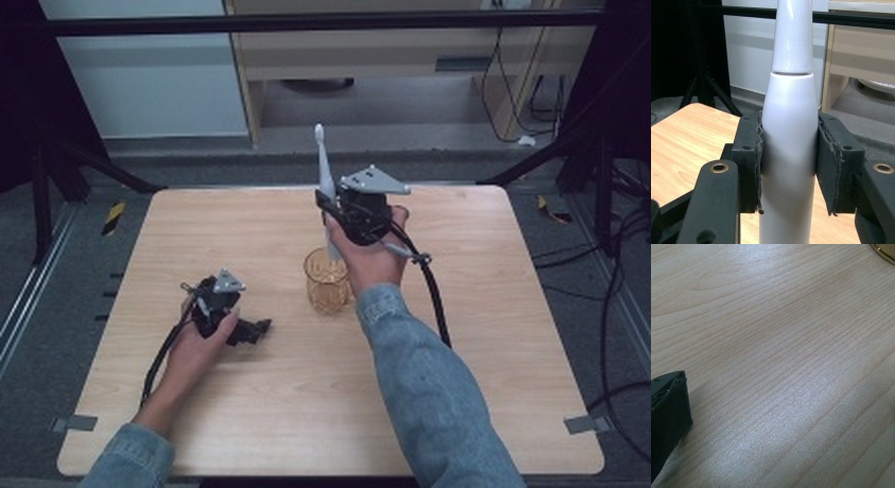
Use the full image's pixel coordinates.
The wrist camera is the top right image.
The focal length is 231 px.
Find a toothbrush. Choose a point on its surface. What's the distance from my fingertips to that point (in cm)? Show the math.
Where the fingertips would meet: pixel (785, 130), depth ≈ 11.2 cm
Toothbrush: pixel (789, 117), depth ≈ 8.6 cm
Ahead = object depth − fingertip depth = 8.6 − 11.2 = -2.6 cm
Right of the fingertips ≈ -0.1 cm
Down from the fingertips ≈ -0.6 cm
Distance = √(ahead² + right² + down²) = √((-2.6)² + (-0.1)² + (-0.6)²) = 2.7 cm
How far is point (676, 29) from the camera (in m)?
1.428
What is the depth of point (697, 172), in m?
0.388
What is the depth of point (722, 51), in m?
1.324
